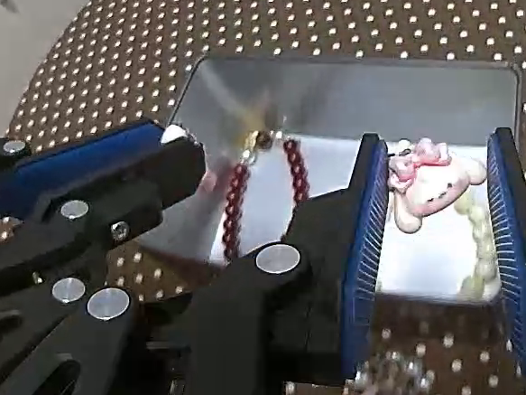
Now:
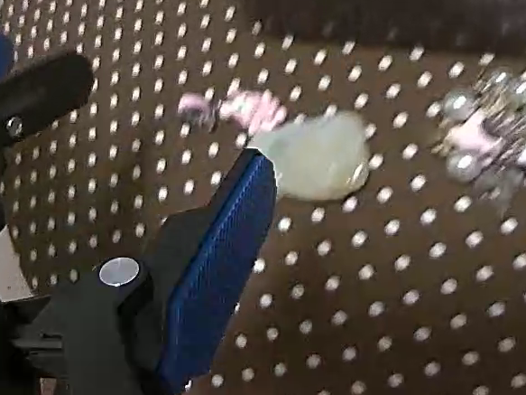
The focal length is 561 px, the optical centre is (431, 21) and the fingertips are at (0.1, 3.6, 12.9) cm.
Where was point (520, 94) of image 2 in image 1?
[410, 370]
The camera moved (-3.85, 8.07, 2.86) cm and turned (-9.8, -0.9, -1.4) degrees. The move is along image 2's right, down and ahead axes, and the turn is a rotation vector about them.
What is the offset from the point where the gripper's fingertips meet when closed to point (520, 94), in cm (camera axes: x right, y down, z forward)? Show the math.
In image 1: (410, 370)
Lens distortion: too large to triangulate
Depth by eye ≈ 18.5 cm
Right of the camera = (x − centre x) × depth / focal length = (520 − 431) × 18.5 / 561 = 2.9 cm
Down from the camera = (y − centre y) × depth / focal length = (94 − 21) × 18.5 / 561 = 2.4 cm
From the fingertips = (right, down, depth) − fingertips = (2.9, 2.4, 18.5) − (0.1, 3.6, 12.9) = (2.8, -1.2, 5.6) cm
Would closing now pinch that exact spot? no
